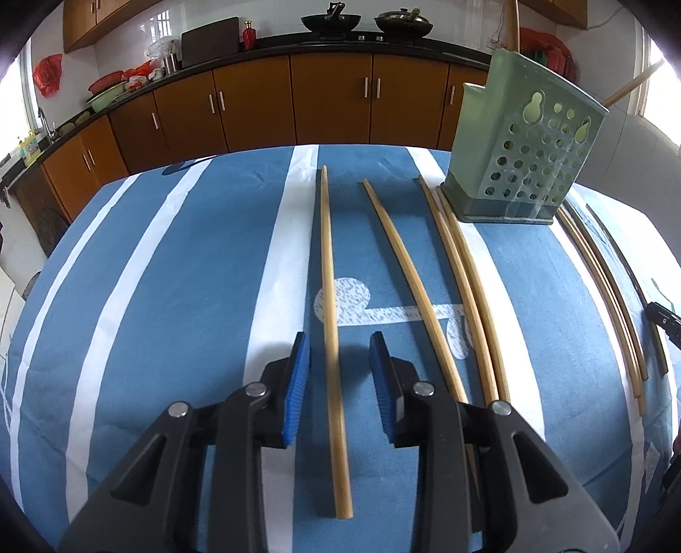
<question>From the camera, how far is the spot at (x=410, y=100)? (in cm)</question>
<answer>102.7 cm</answer>
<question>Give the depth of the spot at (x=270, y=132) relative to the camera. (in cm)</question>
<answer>114.9 cm</answer>
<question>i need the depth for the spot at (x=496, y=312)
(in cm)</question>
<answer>13.9 cm</answer>
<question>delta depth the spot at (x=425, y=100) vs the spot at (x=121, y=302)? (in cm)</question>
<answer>87.4 cm</answer>
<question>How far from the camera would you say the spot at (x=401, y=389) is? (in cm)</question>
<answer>7.2 cm</answer>
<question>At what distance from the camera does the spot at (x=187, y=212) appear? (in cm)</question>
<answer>20.2 cm</answer>
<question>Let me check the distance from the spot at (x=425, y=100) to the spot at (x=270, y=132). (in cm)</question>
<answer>79.1 cm</answer>
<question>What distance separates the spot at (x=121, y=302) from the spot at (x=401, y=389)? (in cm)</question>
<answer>19.1 cm</answer>
